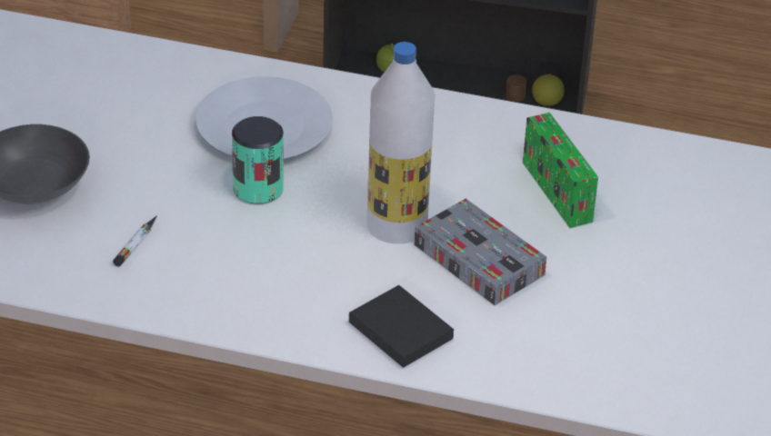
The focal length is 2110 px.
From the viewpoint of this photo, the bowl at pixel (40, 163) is 3.1 m away.
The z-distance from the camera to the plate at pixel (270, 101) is 3.2 m.
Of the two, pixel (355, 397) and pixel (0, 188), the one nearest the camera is pixel (0, 188).
